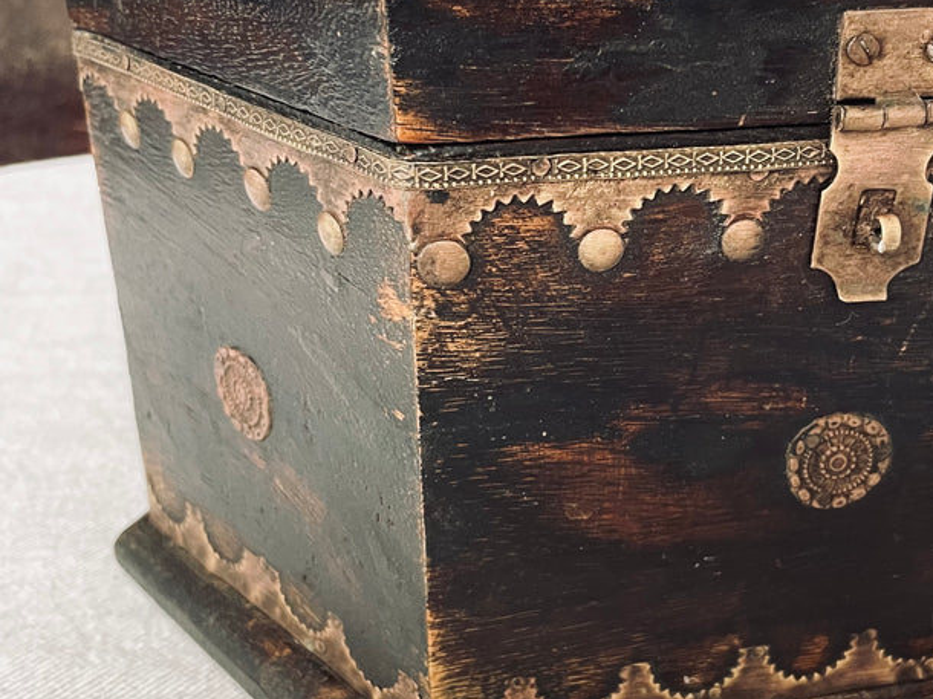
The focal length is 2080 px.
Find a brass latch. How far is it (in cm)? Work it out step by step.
Pixel: (886, 143)
Opposite edges: (852, 302), (916, 11)
Apparent size = √((916 − 852)² + (302 − 11)²) = 298 px
Actual size ≈ 5.2 cm
Depth = focal length × actual size ÷ apparent size = 2080 × 5.2 ÷ 298 = 36.3 cm
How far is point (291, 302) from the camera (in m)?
0.392
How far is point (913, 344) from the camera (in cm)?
38.9
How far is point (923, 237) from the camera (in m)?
0.378
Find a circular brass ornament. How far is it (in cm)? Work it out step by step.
Pixel: (837, 459)
Opposite edges: (791, 487), (886, 430)
Apparent size = √((886 − 791)² + (487 − 430)²) = 111 px
Actual size ≈ 2.1 cm
Depth = focal length × actual size ÷ apparent size = 2080 × 2.1 ÷ 111 = 39.4 cm
